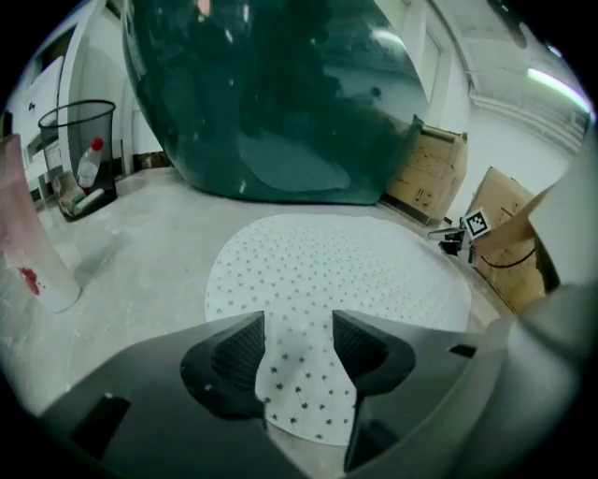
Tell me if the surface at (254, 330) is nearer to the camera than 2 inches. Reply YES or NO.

NO.

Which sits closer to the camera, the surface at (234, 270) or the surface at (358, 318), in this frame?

The surface at (358, 318) is nearer.

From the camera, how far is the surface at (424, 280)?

About 8.8 inches from the camera.

